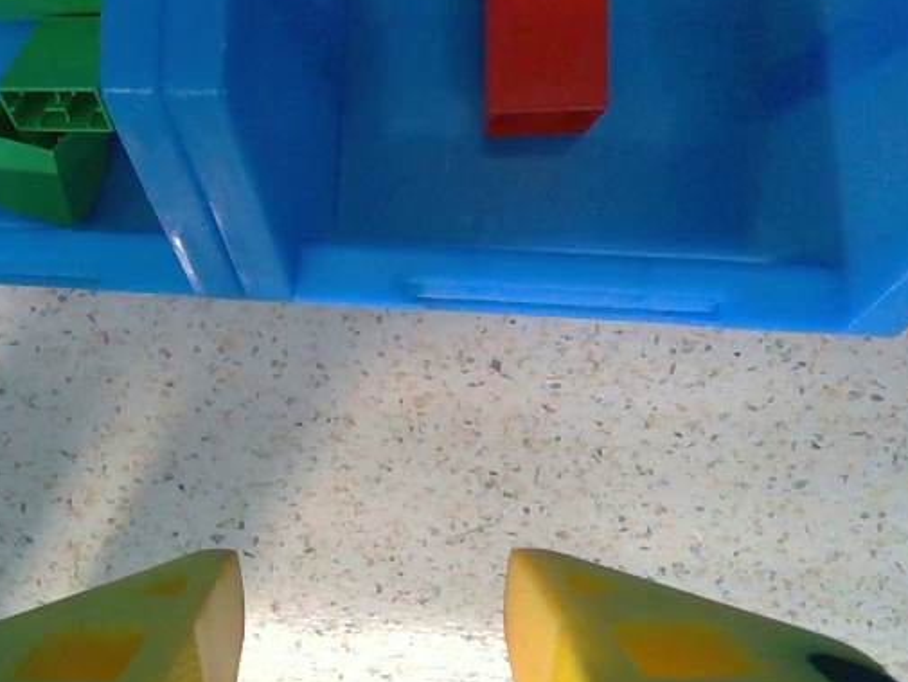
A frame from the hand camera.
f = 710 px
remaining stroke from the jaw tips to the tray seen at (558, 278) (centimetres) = 8.7
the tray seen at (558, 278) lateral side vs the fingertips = right
